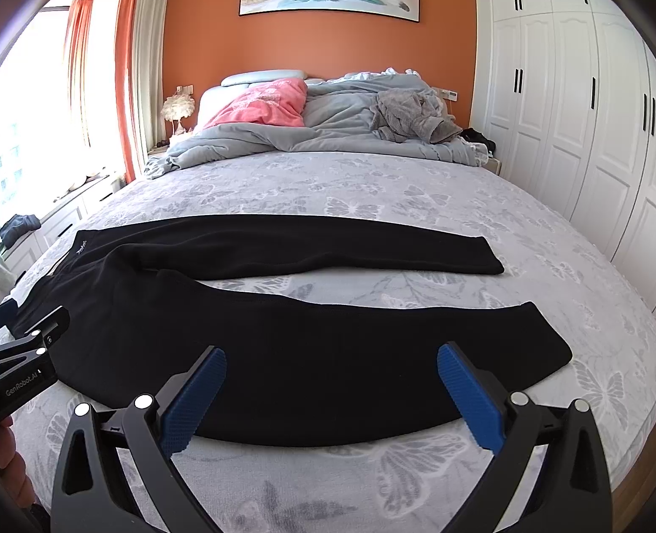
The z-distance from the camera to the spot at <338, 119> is 49.5 in.
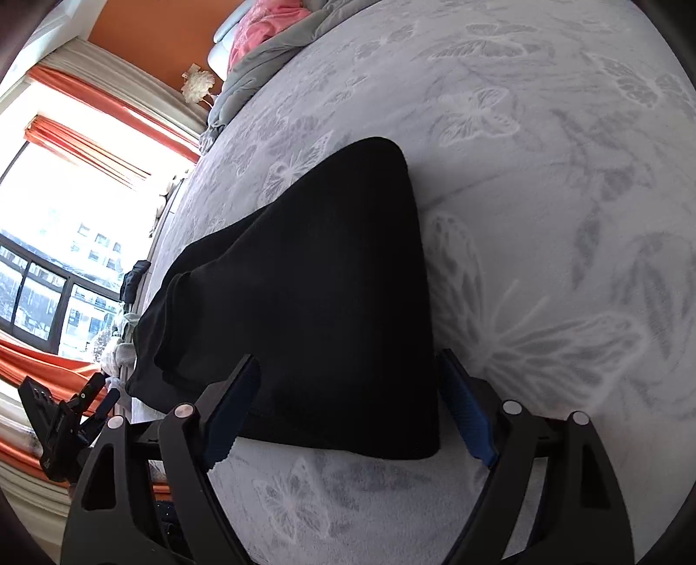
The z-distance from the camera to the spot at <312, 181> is 6.4 in.
